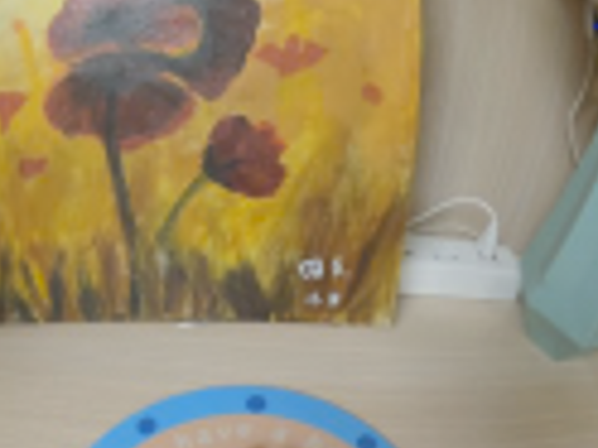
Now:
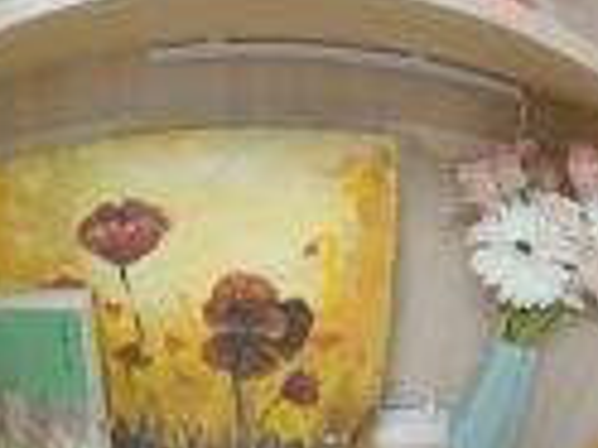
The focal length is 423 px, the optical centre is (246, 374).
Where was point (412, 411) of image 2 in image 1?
[460, 244]
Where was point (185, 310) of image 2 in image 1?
[21, 46]
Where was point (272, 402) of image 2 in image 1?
[186, 188]
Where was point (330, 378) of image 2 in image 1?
[303, 134]
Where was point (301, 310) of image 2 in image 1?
out of view
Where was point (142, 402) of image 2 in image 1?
out of view
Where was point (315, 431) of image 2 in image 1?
[280, 249]
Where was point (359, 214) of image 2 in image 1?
out of view
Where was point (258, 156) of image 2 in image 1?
out of view
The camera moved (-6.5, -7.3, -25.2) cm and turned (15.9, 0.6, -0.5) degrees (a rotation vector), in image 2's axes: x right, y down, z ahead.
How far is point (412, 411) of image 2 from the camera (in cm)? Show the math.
Match in image 1: (460, 244)
Lens distortion: too large to triangulate
Depth by eye ≈ 57.8 cm
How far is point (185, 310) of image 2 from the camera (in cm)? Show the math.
Match in image 1: (21, 46)
Lens distortion: too large to triangulate
Depth by eye ≈ 45.5 cm
